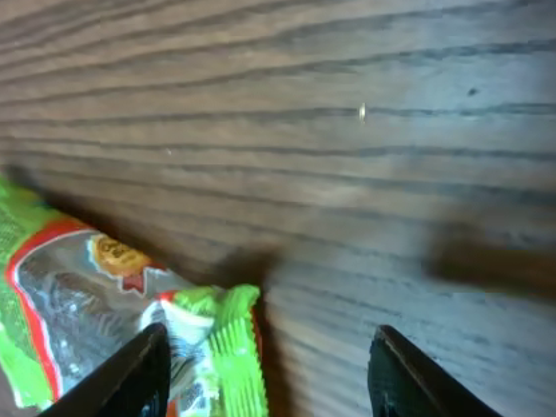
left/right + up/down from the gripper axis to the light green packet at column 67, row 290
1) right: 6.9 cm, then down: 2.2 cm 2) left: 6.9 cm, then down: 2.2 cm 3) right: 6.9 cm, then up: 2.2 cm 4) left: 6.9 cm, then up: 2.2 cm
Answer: 2) left: 6.9 cm, then down: 2.2 cm
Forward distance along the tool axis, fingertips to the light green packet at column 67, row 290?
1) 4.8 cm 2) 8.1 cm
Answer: 1) 4.8 cm
